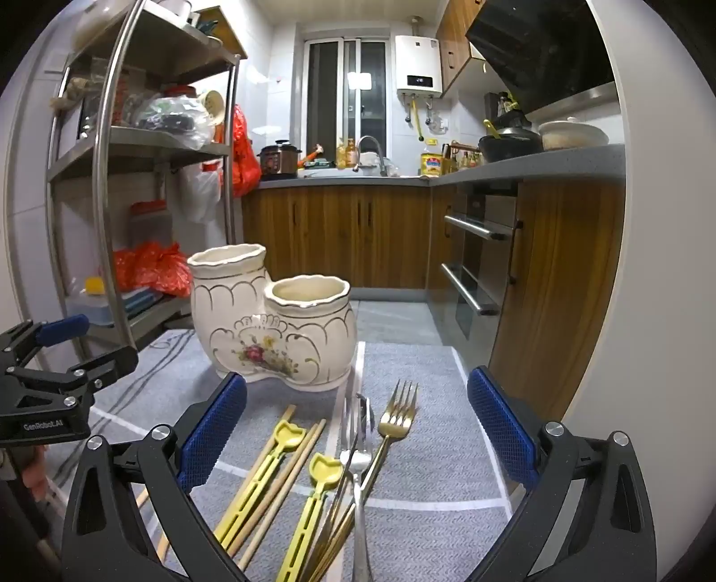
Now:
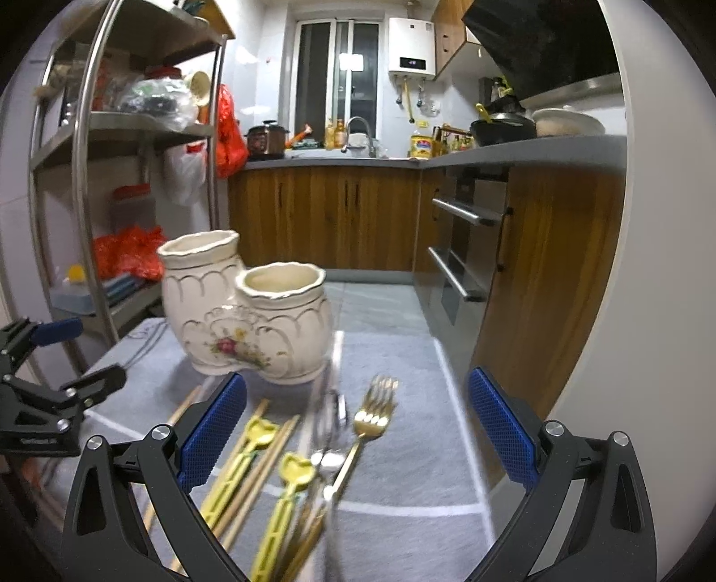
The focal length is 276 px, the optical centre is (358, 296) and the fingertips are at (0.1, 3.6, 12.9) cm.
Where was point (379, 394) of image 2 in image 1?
[402, 398]
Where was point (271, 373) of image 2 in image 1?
[298, 380]
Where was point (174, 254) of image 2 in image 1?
[205, 264]
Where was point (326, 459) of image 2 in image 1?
[354, 459]
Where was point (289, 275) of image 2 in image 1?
[316, 286]
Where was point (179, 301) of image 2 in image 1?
[209, 309]
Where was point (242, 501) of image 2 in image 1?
[271, 500]
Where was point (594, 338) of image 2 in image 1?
[601, 340]
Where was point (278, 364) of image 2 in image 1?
[305, 371]
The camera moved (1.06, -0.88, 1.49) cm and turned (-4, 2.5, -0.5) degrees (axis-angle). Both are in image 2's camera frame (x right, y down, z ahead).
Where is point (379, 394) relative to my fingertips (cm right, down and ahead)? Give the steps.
In image 1: (402, 398)
Lens distortion: too large to triangulate
Estimated depth ~ 23.9 cm
Right of the camera ~ 1.8 cm
Down from the camera ~ 8.9 cm
Offset = (right, down, depth) - fingertips = (1.8, 8.9, 23.9) - (0.1, 3.6, 12.9) = (1.7, 5.3, 11.0) cm
Is that point where the fingertips would close? no
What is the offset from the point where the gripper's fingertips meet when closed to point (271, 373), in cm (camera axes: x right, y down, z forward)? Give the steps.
In image 1: (298, 380)
Lens distortion: too large to triangulate
Estimated depth ~ 23.8 cm
Right of the camera ~ -8.0 cm
Down from the camera ~ 7.1 cm
Offset = (right, down, depth) - fingertips = (-8.0, 7.1, 23.8) - (0.1, 3.6, 12.9) = (-8.1, 3.5, 10.9) cm
Is that point where the fingertips would close? no
